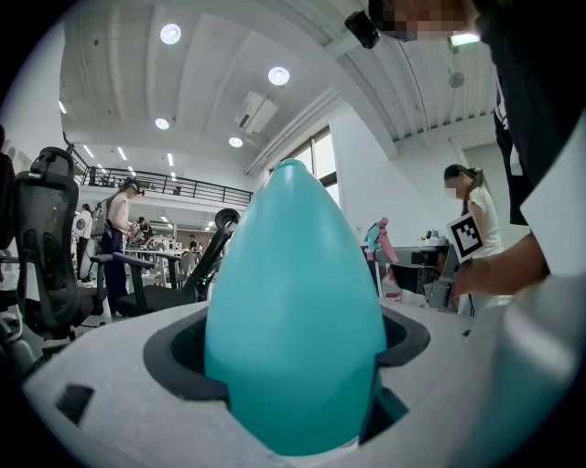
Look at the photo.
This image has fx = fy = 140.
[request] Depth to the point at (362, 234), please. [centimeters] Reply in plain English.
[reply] The depth of the point at (362, 234) is 213.7 centimeters.
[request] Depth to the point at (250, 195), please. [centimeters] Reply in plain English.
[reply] The depth of the point at (250, 195) is 593.5 centimeters.
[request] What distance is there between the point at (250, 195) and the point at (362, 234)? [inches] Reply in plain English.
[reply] The estimated distance from the point at (362, 234) to the point at (250, 195) is 203.6 inches.
